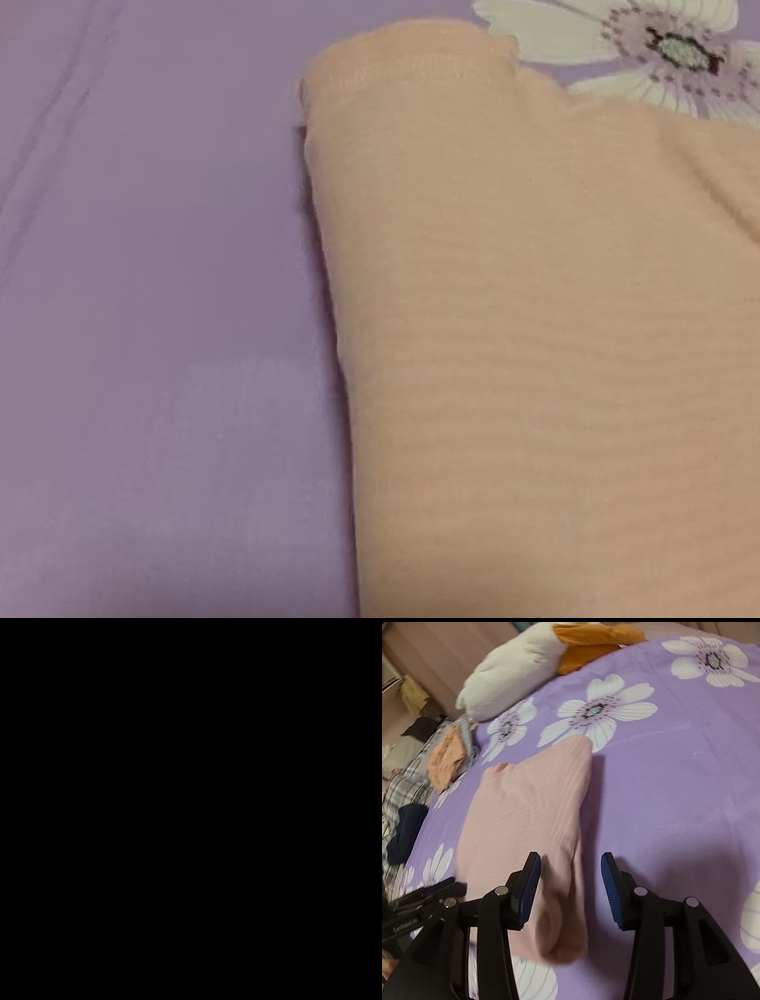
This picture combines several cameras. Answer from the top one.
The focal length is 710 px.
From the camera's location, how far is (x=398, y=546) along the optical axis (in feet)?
0.38

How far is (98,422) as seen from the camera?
152 millimetres

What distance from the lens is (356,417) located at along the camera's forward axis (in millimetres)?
134

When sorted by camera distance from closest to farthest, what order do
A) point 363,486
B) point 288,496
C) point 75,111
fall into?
point 363,486, point 288,496, point 75,111

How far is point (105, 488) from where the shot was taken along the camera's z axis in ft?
0.47

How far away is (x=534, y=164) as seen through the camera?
180mm

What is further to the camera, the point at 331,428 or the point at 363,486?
the point at 331,428

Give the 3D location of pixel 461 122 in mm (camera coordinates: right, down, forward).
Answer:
(20, -49, 180)

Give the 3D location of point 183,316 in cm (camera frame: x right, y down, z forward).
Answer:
(-4.9, 0.1, 17.7)

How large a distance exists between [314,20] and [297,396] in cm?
20.2

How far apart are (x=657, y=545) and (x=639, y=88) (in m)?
0.25

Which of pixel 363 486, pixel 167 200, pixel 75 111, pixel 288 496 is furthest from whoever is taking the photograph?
pixel 75 111

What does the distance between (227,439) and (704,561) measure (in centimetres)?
10.3

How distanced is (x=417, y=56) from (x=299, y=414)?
0.11m

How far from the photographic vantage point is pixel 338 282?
15.5 centimetres

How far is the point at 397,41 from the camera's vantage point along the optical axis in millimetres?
201

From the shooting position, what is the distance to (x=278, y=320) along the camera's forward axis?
0.590 ft

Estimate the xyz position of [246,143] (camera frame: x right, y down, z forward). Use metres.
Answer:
(-0.044, -0.056, 0.230)

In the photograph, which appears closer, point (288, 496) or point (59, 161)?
point (288, 496)

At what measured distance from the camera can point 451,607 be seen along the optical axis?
0.11m

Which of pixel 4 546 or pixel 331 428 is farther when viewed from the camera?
pixel 331 428

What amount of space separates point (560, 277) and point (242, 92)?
15.1cm

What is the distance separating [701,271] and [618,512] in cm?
7.7
